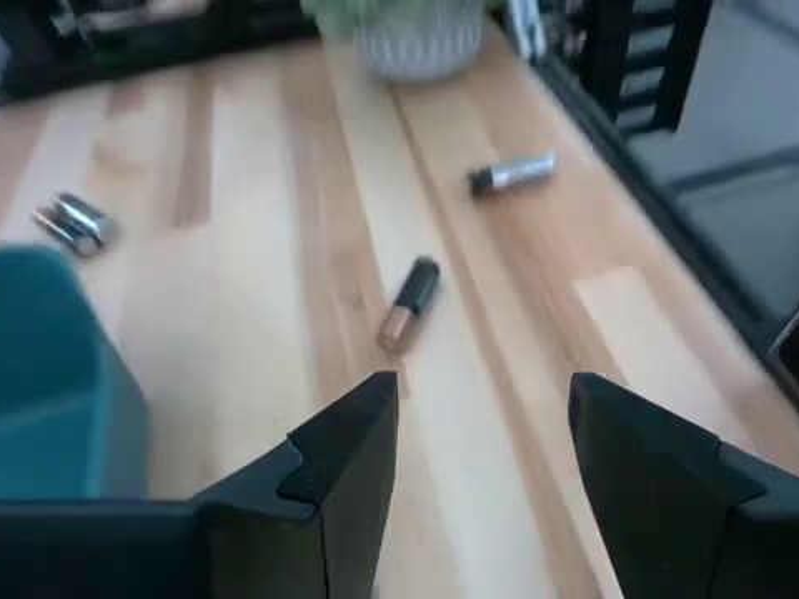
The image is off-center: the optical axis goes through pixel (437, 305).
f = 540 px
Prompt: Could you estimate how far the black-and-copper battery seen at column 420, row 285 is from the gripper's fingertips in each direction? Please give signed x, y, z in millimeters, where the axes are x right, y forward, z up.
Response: [-18, 144, 28]

